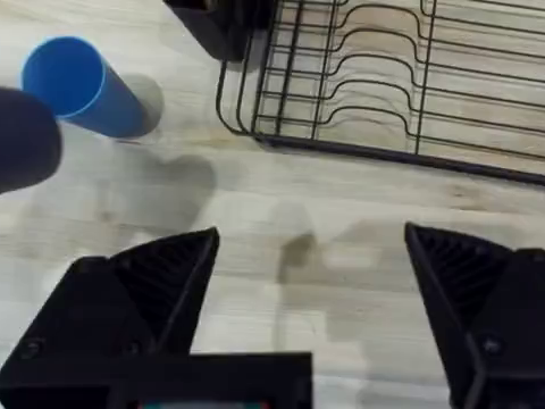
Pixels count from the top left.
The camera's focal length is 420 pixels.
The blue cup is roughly 2.4 in across.
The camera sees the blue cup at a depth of 16.8 in.
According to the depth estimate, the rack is 17.9 in from the camera.
